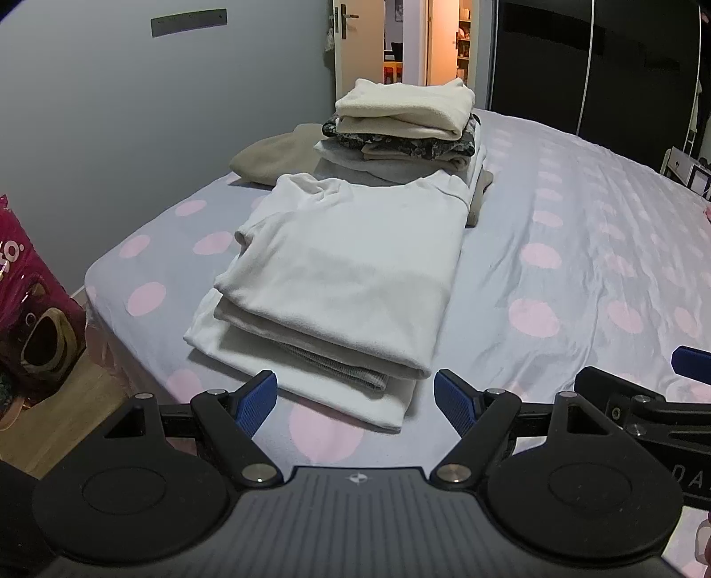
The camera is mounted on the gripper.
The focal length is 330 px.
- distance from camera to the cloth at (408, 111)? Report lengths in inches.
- I'd estimate 16.2 in.
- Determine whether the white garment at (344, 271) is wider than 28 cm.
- no
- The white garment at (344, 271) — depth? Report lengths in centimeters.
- Its depth is about 31.3 cm.
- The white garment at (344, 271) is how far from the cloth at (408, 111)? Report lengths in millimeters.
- Roughly 271 mm in a straight line.
